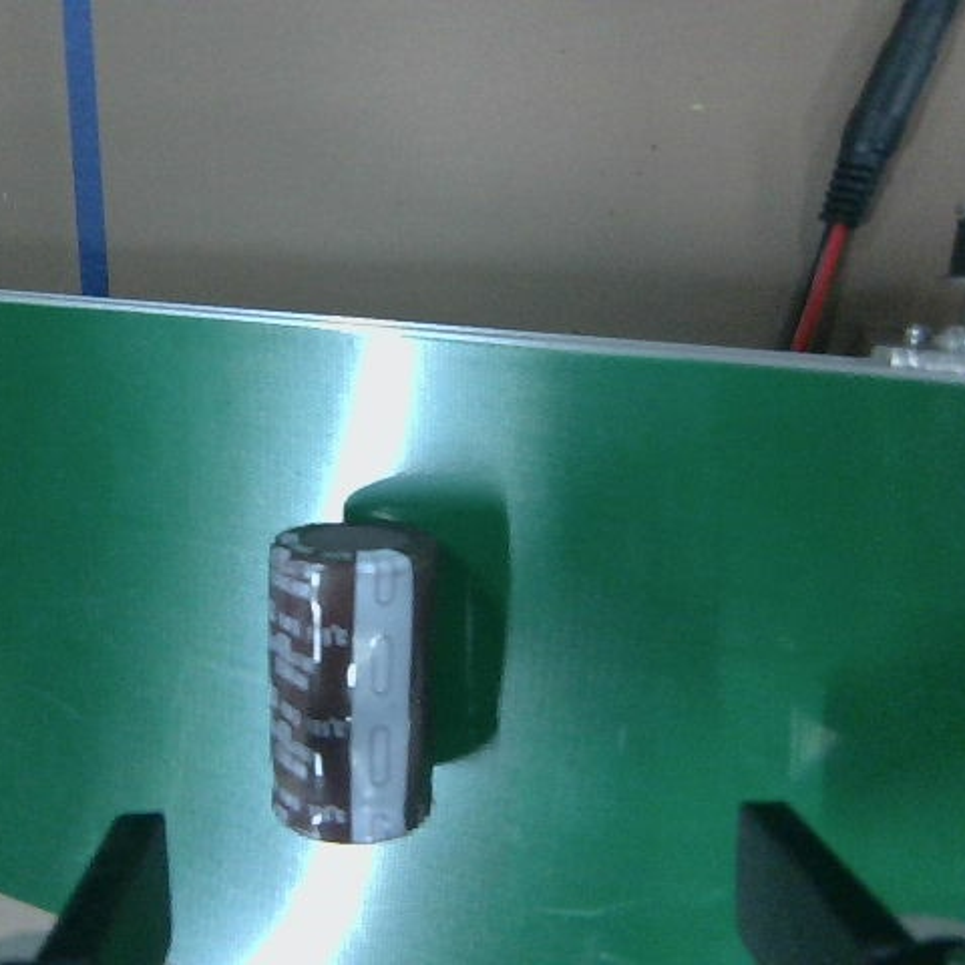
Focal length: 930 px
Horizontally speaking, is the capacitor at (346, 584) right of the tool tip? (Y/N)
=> N
